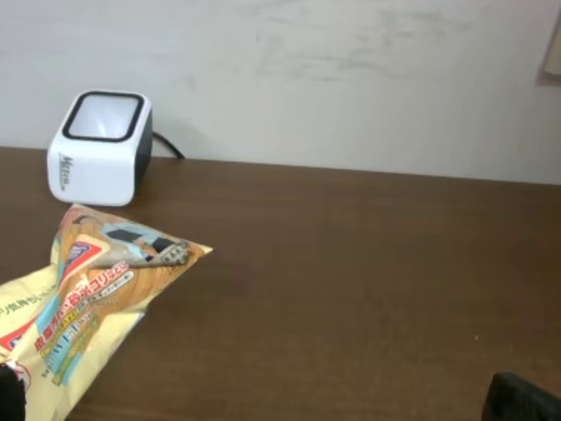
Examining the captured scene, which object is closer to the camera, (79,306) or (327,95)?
(79,306)

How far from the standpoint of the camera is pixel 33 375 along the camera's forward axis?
0.253m

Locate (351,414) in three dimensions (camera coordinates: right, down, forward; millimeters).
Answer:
(43, 125, 295)

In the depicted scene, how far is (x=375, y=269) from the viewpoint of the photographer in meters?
0.441

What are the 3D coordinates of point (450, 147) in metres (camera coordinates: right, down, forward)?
(0.218, -0.081, 0.634)

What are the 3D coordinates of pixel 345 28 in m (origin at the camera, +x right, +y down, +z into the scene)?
(0.074, -0.208, 0.560)

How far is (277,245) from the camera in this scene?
45.9 centimetres

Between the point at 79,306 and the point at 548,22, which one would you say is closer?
the point at 79,306

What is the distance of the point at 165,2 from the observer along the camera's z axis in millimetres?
540

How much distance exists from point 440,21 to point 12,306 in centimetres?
52.1

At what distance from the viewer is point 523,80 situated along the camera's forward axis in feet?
1.952

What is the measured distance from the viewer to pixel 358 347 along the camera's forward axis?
1.142ft

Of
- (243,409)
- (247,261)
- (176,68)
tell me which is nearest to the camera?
(243,409)

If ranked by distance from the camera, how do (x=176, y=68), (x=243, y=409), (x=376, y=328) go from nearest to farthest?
1. (x=243, y=409)
2. (x=376, y=328)
3. (x=176, y=68)

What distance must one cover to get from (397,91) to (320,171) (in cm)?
13.5

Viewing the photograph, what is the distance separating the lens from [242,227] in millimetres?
484

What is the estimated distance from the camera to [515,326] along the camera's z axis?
388 mm

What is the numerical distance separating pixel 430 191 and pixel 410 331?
0.271 meters

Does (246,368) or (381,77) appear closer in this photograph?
(246,368)

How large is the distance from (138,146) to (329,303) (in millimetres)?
258

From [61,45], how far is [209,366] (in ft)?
1.449

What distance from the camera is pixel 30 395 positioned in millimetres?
248

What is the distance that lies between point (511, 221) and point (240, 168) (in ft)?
1.057
